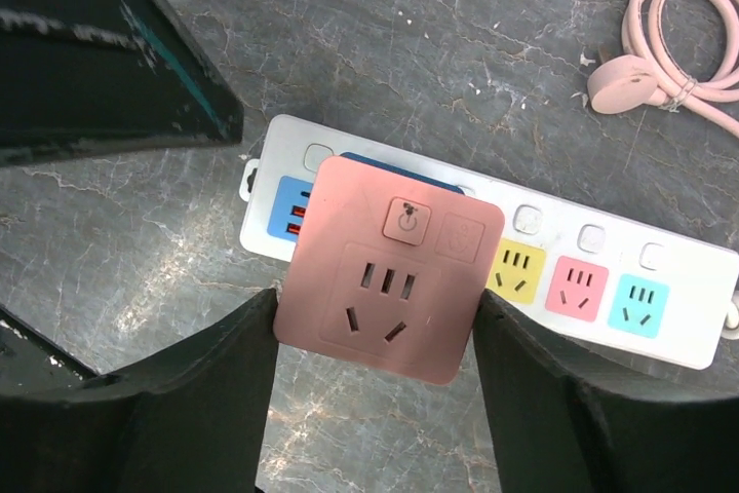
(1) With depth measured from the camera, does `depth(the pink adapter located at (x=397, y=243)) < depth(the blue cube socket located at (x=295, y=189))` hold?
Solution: Yes.
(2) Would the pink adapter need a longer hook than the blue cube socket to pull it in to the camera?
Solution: No.
